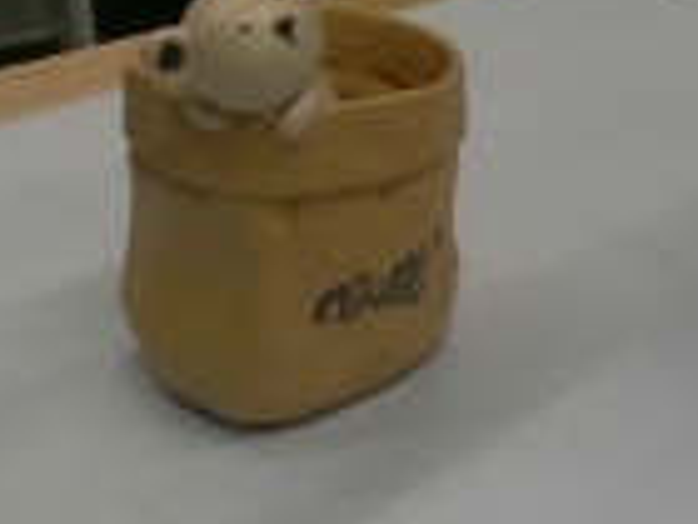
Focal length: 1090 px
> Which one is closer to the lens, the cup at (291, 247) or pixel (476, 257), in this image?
the cup at (291, 247)
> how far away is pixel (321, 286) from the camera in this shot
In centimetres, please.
24.0 cm
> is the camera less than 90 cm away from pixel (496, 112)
yes
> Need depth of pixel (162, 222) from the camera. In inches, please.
9.6 in
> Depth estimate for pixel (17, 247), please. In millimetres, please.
331 mm
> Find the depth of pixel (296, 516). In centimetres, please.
23.1 cm
